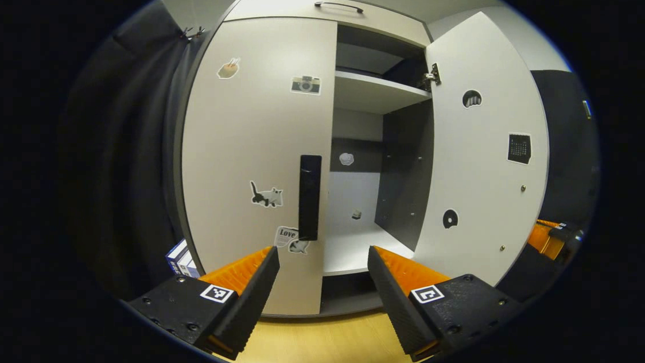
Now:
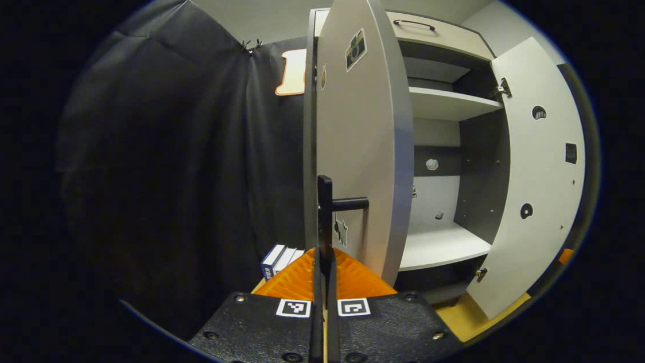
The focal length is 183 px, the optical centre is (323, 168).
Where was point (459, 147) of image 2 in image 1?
[381, 142]
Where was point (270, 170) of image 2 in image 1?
hidden
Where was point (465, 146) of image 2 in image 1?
[387, 141]
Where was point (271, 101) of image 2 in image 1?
hidden
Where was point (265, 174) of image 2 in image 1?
hidden
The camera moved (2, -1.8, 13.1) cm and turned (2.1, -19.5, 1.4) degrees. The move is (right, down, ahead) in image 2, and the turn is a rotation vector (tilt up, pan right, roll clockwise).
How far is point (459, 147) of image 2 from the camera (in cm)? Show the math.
Match in image 1: (381, 142)
Lens distortion: too large to triangulate
Depth ≈ 42.9 cm
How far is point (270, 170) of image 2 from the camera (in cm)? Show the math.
Match in image 1: hidden, so can't triangulate
Depth ≈ 91.7 cm
